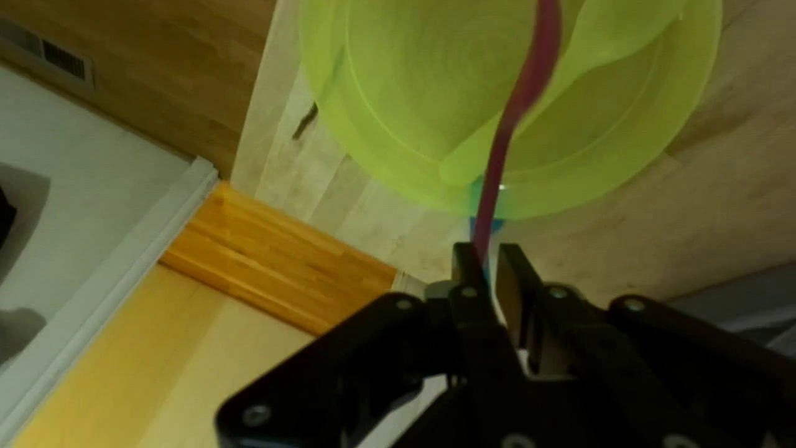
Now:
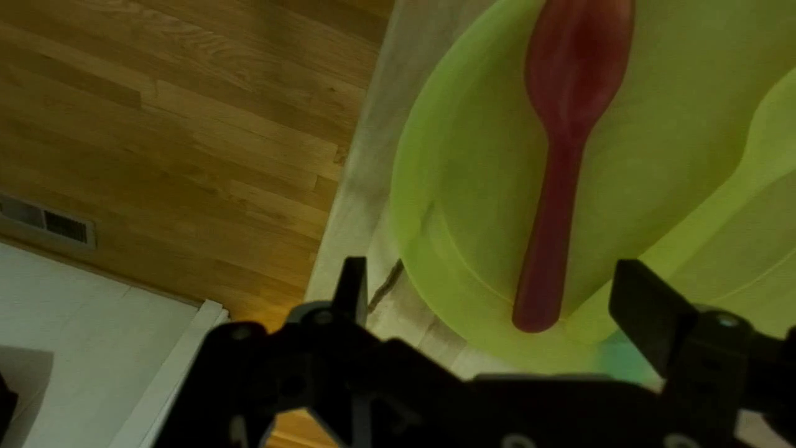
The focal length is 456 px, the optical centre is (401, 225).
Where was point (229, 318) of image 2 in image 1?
[218, 178]
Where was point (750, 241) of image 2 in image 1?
[576, 119]
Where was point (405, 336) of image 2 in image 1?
[324, 164]
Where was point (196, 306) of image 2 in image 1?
[188, 161]
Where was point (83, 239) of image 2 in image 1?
[81, 75]
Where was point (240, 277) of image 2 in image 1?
[232, 141]
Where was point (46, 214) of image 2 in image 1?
[44, 43]
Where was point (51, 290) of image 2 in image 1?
[48, 121]
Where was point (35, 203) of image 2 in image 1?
[33, 28]
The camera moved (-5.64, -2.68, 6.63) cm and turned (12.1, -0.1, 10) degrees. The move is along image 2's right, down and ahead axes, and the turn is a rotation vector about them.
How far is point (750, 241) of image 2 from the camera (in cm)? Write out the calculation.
Match in image 1: (576, 119)
Lens distortion: small
With the camera's turn undone = (576, 119) rotated by (-12.1, 0.1, -10) degrees = (559, 189)
Parallax in x = 559 - 750 = -191 px
Pixels from centre = 559 - 401 = 158 px
Depth = (focal length · move right - pixels from centre · move ahead) / parallax = (456 · (-5.64) - 158 · 6.63) / (-191) = (-2571.84 - 1047.54) / (-191) = -3619.38 / (-191) = 18.9 cm
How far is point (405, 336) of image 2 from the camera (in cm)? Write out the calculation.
Match in image 1: (324, 164)
Lens distortion: small
With the camera's turn undone = (324, 164) rotated by (-12.1, 0.1, -10) degrees = (324, 274)
Parallax in x = 324 - 405 = -81 px
Pixels from centre = 324 - 401 = -77 px
Depth = (focal length · move right - pixels from centre · move ahead) / parallax = (456 · (-5.64) - (-77) · 6.63) / (-81) = (-2571.84 - (-510.51)) / (-81) = -2061.33 / (-81) = 25.4 cm
